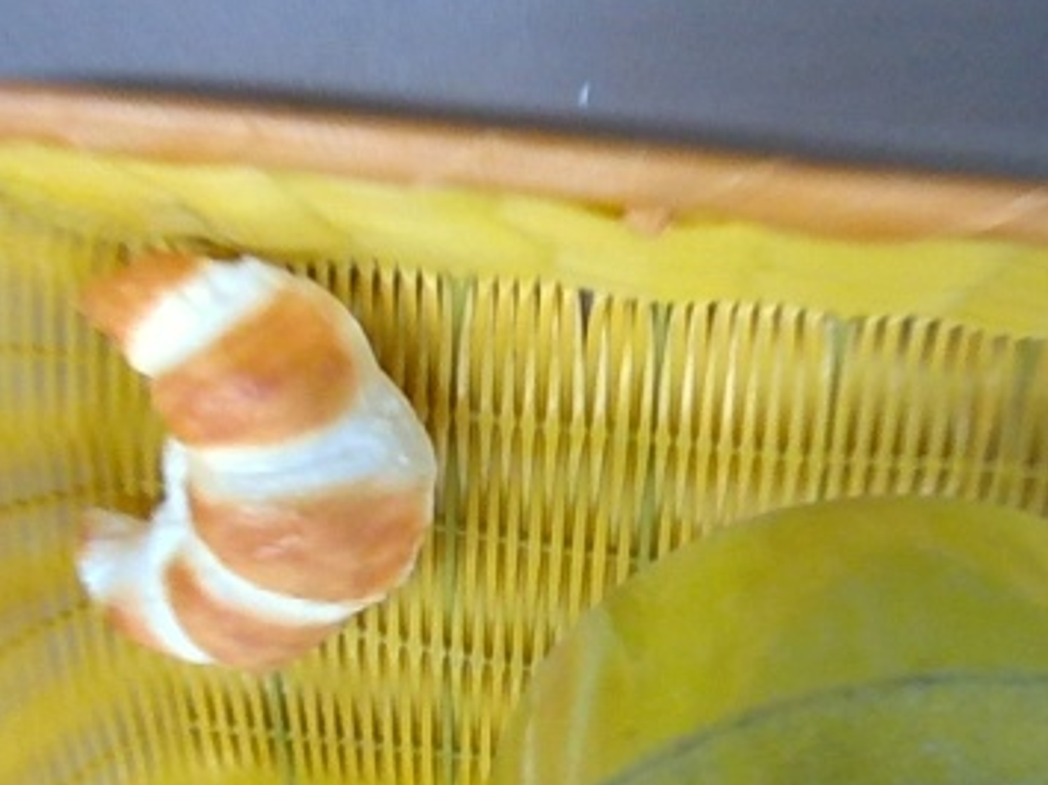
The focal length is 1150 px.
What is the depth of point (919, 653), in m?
0.105
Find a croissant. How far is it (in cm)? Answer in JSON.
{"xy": [287, 523], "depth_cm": 23.6}
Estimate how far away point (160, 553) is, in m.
0.262
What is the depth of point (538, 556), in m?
0.293
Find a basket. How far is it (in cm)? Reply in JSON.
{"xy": [650, 343], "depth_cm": 26.6}
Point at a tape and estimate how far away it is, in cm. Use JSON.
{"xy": [828, 671], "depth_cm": 10.6}
